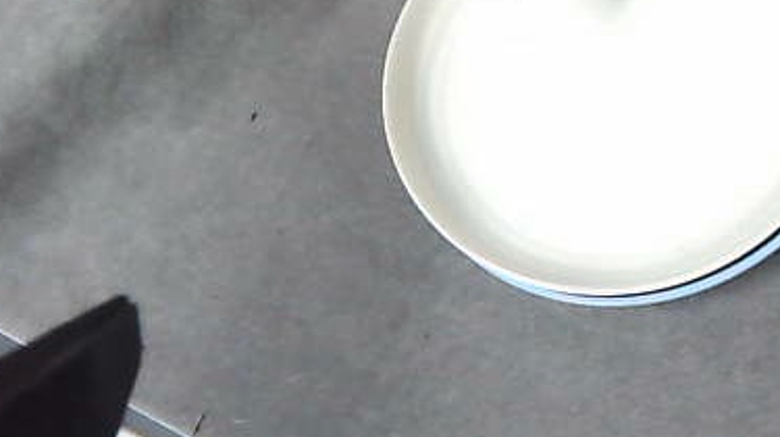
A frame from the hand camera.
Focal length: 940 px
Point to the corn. This photo doesn't show any corn.
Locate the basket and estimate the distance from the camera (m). This photo doesn't show any basket.
Where does the white plate at (625, 71) sit, left or right, with respect to the gripper? right
